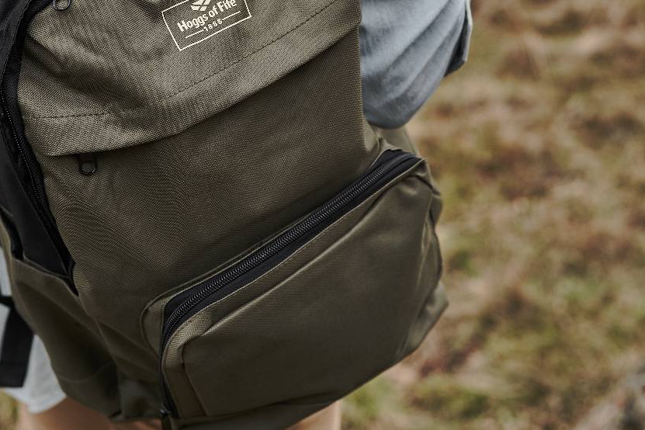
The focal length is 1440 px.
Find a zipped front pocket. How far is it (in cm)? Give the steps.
Location: (306, 303)
Edge pixels: (164, 403), (438, 210)
Apparent size = √((438 − 164)² + (403 − 210)²) = 335 px
Real size ≈ 23.0 cm
Depth = focal length × real size / apparent size = 1440 × 23.0 / 335 = 98.9 cm
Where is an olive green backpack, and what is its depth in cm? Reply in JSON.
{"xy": [191, 78], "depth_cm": 89.9}
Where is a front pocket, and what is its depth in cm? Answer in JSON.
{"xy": [170, 17], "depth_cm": 90.1}
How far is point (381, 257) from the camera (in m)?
1.010
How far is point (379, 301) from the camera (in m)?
1.017
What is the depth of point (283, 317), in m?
0.975
